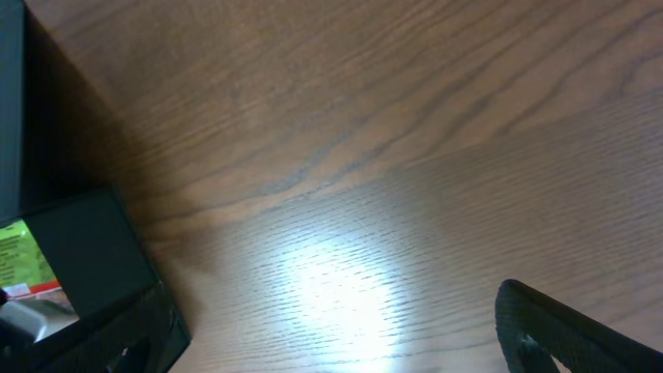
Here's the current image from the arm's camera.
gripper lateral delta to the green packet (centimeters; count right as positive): -30.5
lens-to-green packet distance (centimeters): 33.7
